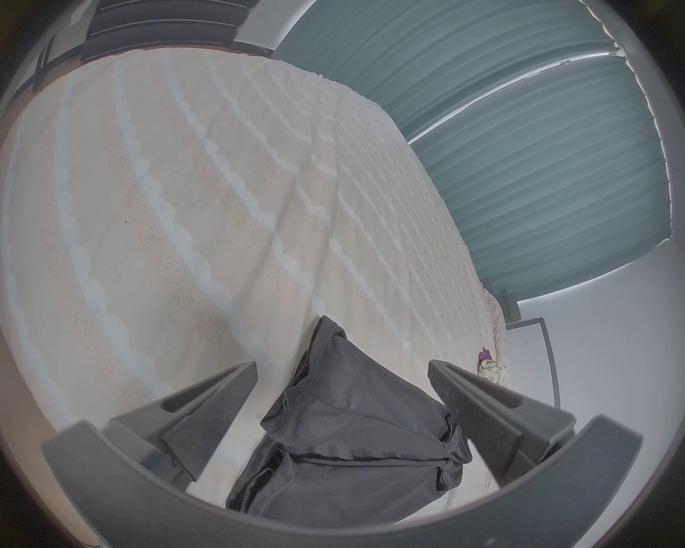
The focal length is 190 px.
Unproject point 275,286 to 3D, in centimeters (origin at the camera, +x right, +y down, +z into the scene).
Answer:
(-6.1, 1.2, 16.6)

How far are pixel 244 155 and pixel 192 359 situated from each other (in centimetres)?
21.2

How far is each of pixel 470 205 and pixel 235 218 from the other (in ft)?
5.442

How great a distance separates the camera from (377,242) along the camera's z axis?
31.4cm

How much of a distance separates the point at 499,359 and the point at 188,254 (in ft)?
4.643

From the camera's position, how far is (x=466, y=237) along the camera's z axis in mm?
1434

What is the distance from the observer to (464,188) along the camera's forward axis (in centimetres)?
122.3

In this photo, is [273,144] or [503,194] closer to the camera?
[273,144]

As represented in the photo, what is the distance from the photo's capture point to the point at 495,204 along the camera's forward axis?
3.801ft

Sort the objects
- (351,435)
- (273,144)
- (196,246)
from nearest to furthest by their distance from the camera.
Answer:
(196,246), (351,435), (273,144)

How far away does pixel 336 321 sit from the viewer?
0.204 metres

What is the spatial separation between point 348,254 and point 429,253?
13.61 inches

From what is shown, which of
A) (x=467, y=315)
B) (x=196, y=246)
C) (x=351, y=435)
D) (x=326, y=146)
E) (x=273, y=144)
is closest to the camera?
(x=196, y=246)

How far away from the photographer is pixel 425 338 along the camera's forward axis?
0.343 meters

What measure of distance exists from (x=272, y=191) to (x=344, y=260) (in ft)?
0.400

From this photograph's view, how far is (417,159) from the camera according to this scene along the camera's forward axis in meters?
0.956

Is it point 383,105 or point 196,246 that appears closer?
point 196,246

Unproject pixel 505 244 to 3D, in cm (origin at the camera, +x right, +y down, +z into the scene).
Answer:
(140.1, -25.3, 129.1)

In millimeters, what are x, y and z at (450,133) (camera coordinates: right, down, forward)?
(774, -1003, 1030)

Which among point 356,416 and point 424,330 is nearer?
point 356,416

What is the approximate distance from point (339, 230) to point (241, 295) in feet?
0.523

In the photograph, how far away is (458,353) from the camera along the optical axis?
470 mm

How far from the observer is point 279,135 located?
22.8 cm
